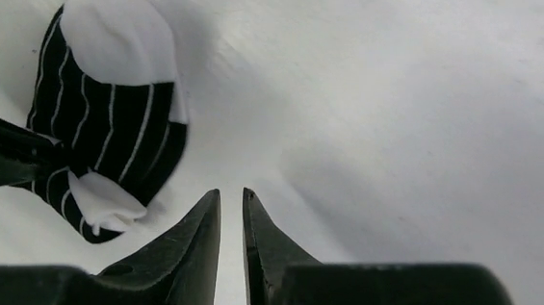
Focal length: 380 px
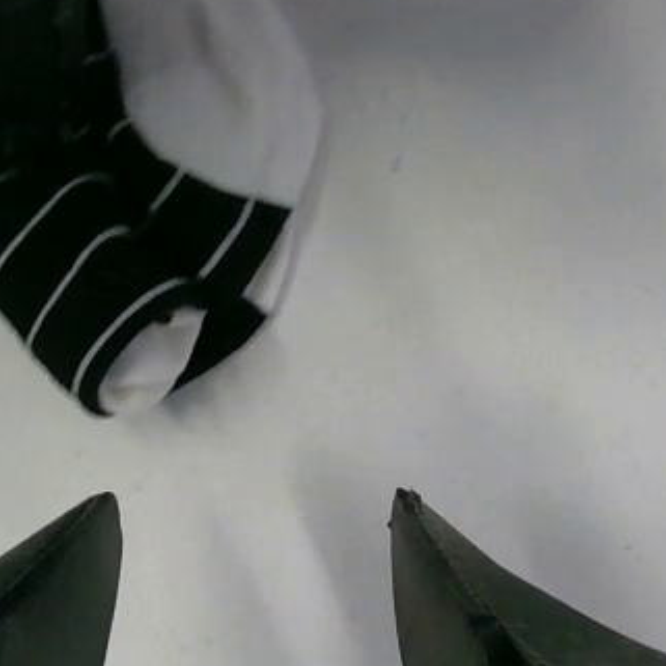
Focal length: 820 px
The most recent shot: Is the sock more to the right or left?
left

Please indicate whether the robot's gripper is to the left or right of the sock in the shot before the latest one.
right

